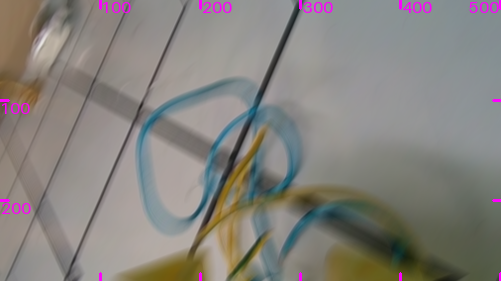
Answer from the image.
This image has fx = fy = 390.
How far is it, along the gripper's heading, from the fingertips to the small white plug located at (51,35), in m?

0.333 meters in the pointing direction.

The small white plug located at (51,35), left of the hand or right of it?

Looks like left.

